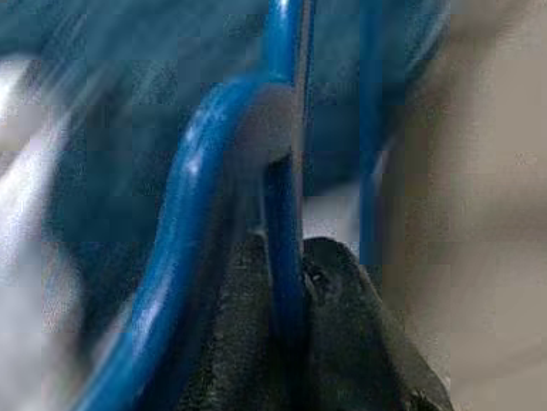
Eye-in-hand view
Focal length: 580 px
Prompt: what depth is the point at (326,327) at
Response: Approx. 6.9cm.

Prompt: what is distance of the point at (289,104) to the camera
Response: Approx. 6.5cm.

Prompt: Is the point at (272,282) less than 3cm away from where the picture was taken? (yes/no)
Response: No.

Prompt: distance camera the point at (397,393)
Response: Approx. 6.1cm.

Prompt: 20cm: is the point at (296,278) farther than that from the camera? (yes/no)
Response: No.

